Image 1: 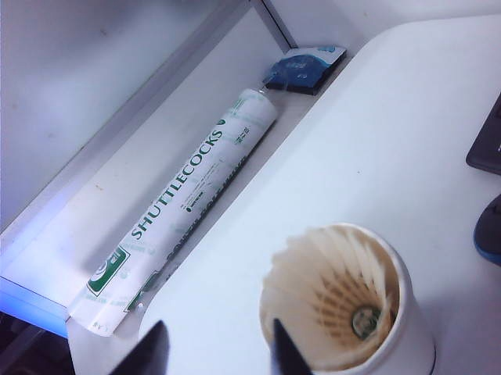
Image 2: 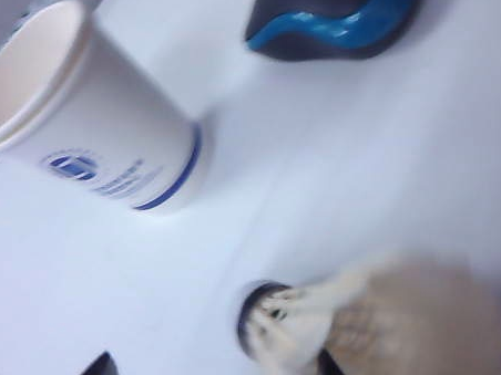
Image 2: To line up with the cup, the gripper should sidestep left.
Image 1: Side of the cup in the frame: right.
